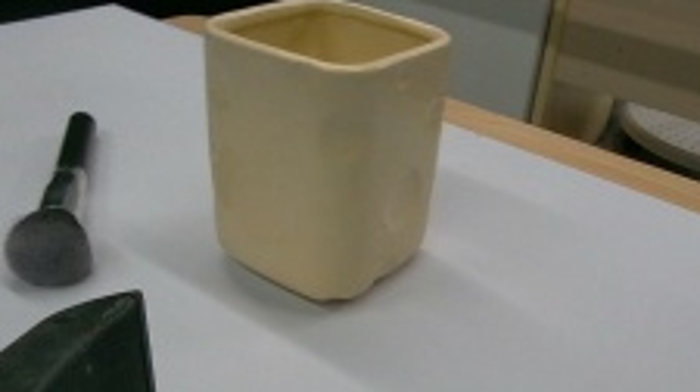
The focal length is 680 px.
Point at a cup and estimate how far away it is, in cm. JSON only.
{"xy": [325, 70], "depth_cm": 23.5}
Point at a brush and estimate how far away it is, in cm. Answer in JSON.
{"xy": [51, 259], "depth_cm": 28.7}
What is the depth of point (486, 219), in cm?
38.1
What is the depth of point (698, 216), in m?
0.409
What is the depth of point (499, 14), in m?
1.481
